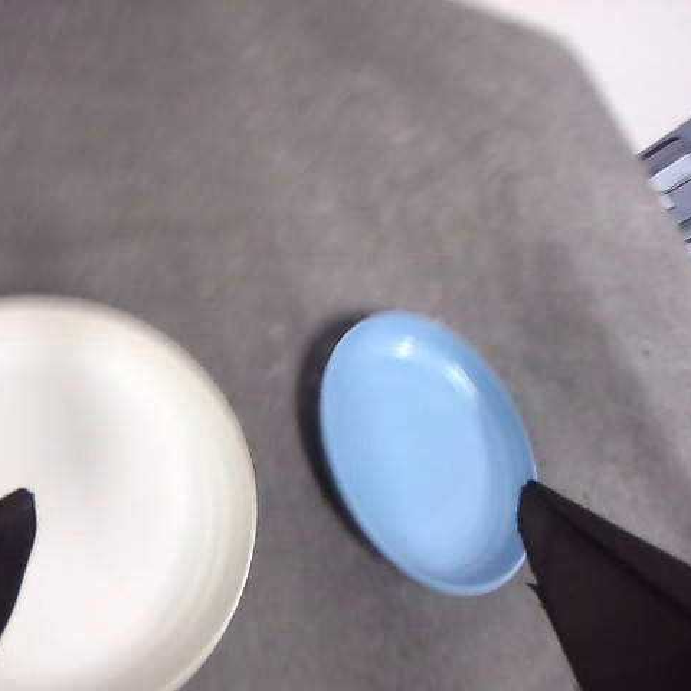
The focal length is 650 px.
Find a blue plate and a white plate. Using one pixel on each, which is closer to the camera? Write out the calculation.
Blue plate: pixel (428, 446), depth ≈ 47.6 cm
White plate: pixel (56, 396), depth ≈ 34.7 cm
Compare the depths: 34.7 < 47.6
Answer: white plate
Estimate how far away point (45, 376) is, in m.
0.347
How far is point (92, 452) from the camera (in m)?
0.345
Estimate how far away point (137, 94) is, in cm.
47.4
